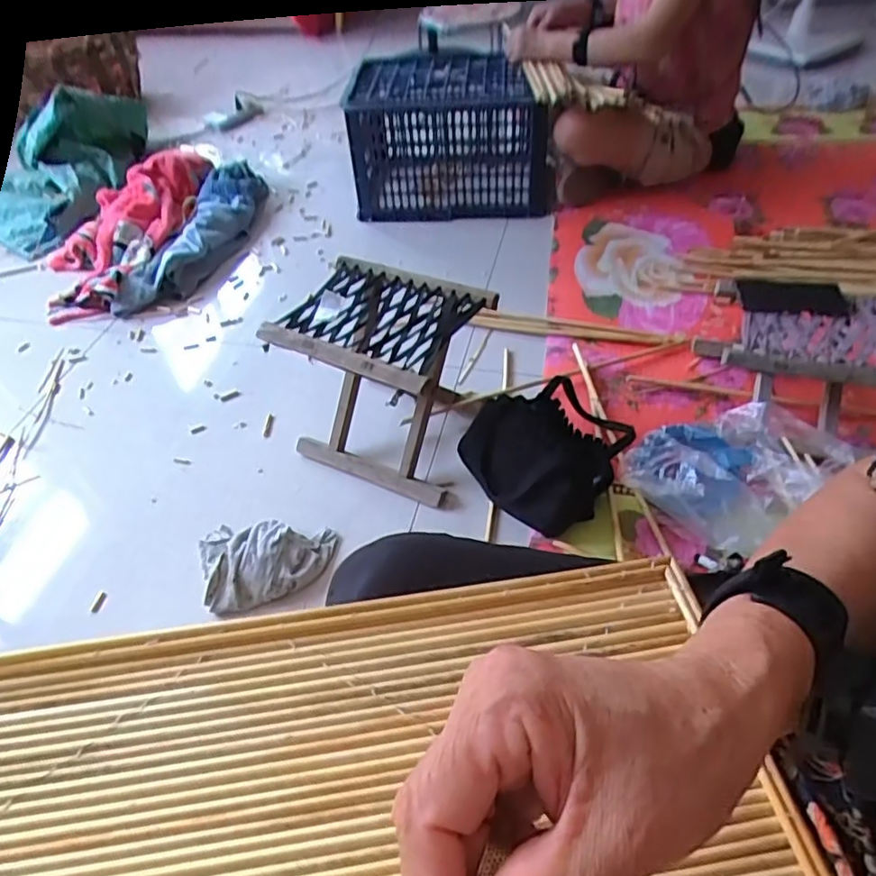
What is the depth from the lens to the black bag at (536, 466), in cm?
91.7
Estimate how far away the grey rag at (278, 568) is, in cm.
86.9
